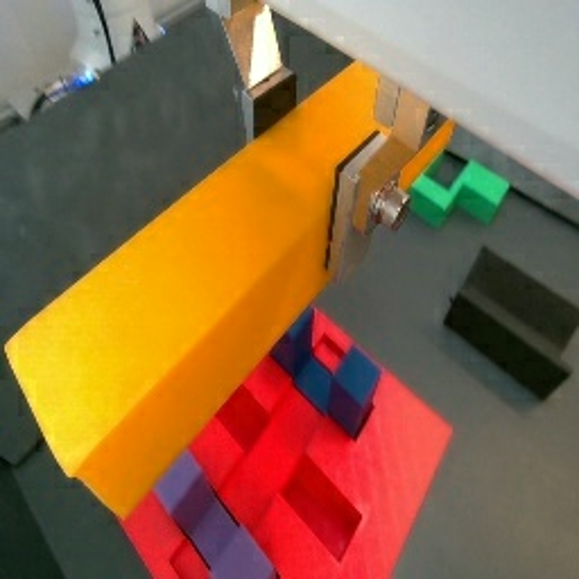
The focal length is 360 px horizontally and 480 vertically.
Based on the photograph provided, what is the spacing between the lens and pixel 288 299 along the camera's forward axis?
0.14 metres

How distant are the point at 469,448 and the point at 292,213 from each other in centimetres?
33.2

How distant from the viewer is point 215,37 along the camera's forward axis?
0.48 metres

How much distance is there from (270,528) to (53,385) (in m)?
0.23

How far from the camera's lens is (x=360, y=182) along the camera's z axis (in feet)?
0.38

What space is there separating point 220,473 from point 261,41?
256 mm

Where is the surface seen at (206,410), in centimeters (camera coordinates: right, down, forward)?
(-2.7, 3.2, 12.7)

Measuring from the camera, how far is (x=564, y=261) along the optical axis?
18.55 inches

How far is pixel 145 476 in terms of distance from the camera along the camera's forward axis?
11.5 cm

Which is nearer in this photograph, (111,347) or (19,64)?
(111,347)

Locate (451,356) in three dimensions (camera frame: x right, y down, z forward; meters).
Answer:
(0.196, 0.056, 0.410)

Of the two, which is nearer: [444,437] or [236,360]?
[236,360]

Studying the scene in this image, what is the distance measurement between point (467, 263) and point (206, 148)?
0.37 meters

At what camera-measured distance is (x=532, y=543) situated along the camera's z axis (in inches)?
12.66

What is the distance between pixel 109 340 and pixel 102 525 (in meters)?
0.30

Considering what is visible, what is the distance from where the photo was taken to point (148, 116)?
430 mm

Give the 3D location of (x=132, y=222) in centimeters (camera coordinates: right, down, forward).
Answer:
(-17.8, -6.2, 41.8)

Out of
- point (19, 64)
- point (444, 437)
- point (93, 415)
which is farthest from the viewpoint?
point (19, 64)

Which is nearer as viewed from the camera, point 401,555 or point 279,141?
point 279,141

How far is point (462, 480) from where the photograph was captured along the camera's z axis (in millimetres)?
348

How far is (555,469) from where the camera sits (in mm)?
351

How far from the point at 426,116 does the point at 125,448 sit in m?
0.11

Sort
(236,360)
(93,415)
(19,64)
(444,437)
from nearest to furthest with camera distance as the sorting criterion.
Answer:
(93,415) < (236,360) < (444,437) < (19,64)
